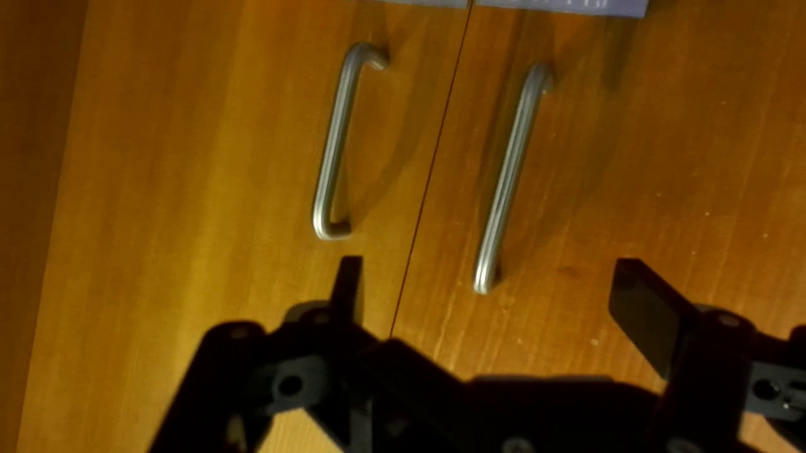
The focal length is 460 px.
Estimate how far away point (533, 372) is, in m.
0.220
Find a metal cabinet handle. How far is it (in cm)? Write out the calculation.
Position in the image: (538, 82)
Edges: (477, 292), (543, 64)
Apparent span = √((543 − 477)² + (292 − 64)²) = 237 px
True span ≈ 10.0 cm
Depth = focal length × true span ÷ apparent span = 460 × 10.0 ÷ 237 = 19.4 cm
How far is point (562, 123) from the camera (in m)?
0.214
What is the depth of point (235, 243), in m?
0.292
